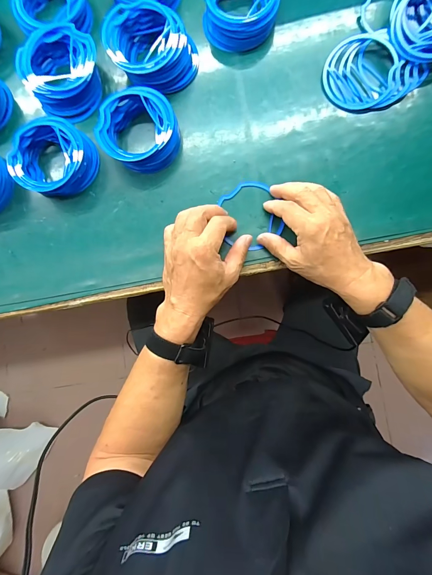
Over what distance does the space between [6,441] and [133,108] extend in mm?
1236

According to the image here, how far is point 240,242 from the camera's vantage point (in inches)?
14.07

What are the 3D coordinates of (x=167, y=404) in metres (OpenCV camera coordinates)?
(-0.060, 0.145, 0.347)

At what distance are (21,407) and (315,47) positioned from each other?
1477 millimetres

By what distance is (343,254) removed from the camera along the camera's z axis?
318 millimetres

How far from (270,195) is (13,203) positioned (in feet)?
1.202

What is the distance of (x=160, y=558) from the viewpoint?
19.0 cm

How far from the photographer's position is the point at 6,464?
105.2 cm

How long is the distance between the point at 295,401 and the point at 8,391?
124.9 cm

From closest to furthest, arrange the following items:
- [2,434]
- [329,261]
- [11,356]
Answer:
[329,261], [2,434], [11,356]

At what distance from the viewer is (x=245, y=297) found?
3.860 ft

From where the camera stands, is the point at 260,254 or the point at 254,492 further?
the point at 260,254

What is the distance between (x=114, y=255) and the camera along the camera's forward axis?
39.0 centimetres

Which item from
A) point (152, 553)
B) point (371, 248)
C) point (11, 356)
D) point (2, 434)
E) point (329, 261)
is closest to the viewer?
point (152, 553)

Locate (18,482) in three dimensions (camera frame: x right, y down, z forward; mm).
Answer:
(-788, 782, 1123)

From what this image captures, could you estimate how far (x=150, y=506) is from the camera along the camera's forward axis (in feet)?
0.772

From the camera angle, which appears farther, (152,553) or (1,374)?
(1,374)

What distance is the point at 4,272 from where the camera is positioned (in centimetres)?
39.9

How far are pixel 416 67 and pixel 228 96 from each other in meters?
0.248

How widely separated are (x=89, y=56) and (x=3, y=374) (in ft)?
4.031

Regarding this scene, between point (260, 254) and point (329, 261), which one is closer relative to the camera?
point (329, 261)

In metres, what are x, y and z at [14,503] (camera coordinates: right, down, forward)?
(-0.792, 0.851, 1.103)

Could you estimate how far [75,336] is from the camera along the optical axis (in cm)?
126.4
